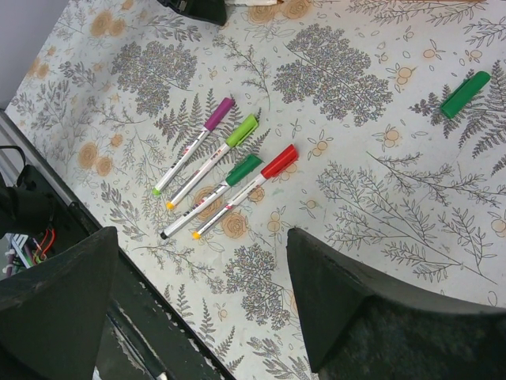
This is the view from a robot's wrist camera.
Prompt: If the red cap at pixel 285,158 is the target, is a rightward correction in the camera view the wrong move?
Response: no

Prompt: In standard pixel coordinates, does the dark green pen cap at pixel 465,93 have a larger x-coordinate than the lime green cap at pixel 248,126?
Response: yes

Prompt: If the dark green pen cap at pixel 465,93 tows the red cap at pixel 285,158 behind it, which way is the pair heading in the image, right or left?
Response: right

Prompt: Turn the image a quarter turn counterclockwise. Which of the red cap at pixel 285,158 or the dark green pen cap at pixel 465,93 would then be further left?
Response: the dark green pen cap

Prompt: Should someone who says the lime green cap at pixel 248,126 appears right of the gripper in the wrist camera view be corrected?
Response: no

